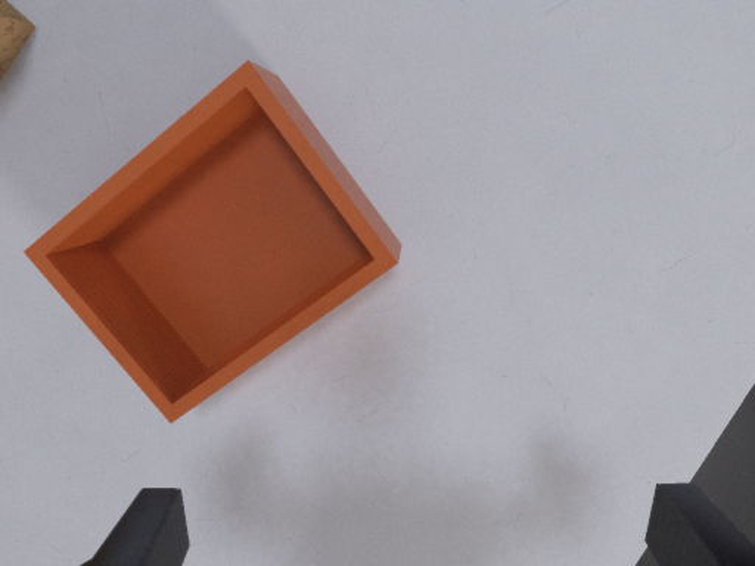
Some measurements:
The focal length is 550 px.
[request] From the fingertips, how would one move along the gripper's axes to arrive at the tray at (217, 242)? Answer in a sentence.
[reply] The hand-frame displacement from the fingertips to the tray is 71 mm to the left, 34 mm up and 109 mm forward.
[request] Determine whether point (553, 336) is positioned to the right of the gripper in the frame. (Y/N)
[reply] Y
[request] Relative to where the hand is now, is point (188, 279) left or right? Answer in a sentence.
[reply] Relative to my fingers, point (188, 279) is on my left.
[request] Along the approach vector, what's the offset from the TCP to point (655, 165)? Answer in a sentence.
[reply] Along the gripper's pointing direction, point (655, 165) lies ahead of the fingertips by 102 mm.
[request] Point (655, 165): how far above or below the gripper axis, as the wrist camera sees it? Answer in a sentence.
[reply] Measured in the wrist cam image, point (655, 165)'s vertical distance from the end effector's aim line is 65 mm up.
[request] How far above or below the gripper's pointing line does point (188, 279) sit in the in-hand camera? Answer in a sentence.
[reply] The up/down move of the end effector in its own frame that lines it up with point (188, 279) is 19 mm up.
[request] Find the distance between point (188, 279) and the camera. Answer in a sentence.
[reply] The range from the camera to point (188, 279) is 220 mm.
[request] Sideways move to line up with point (655, 165), please. Answer in a sentence.
[reply] I need to move sideways to line up with point (655, 165), and the move is 93 mm to the right.
